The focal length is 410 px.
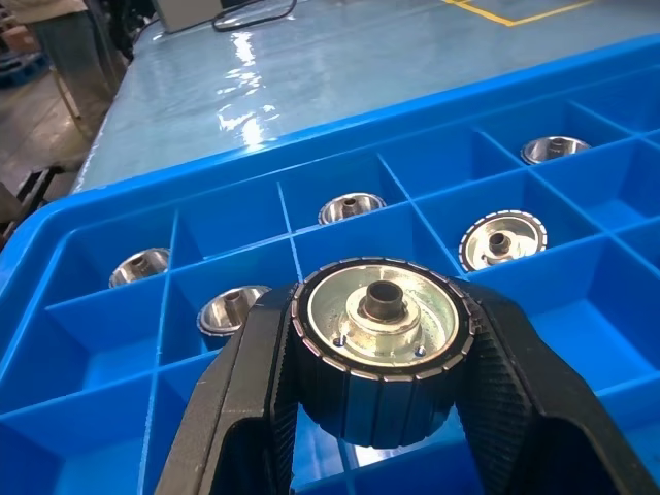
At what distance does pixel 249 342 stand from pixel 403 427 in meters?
0.032

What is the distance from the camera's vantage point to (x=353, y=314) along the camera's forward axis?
7.7cm

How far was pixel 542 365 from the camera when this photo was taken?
6.4cm

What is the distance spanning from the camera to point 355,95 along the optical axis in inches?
15.82

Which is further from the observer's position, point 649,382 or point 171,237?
point 171,237

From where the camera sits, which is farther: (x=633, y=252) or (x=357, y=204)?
(x=357, y=204)

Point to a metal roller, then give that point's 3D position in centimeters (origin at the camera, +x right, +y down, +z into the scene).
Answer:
(375,309), at (1.0, 1.1, 7.5)

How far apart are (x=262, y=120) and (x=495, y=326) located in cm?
36.9

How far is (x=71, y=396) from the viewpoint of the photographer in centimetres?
13.8

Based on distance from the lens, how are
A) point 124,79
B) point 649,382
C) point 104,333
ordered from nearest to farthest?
point 649,382 → point 104,333 → point 124,79

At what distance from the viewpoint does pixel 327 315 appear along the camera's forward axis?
8.0 cm

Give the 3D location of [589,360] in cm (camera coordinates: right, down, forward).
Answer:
(10.0, 4.2, 15.1)

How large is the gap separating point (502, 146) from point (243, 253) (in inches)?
5.52

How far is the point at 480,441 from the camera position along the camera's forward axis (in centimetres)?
7.3

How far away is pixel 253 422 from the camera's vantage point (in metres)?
0.058

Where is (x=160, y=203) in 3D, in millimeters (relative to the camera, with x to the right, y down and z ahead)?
(-82, -22, 202)

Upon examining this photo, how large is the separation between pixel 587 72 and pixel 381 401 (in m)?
0.236

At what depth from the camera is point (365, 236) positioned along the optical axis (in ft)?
0.601
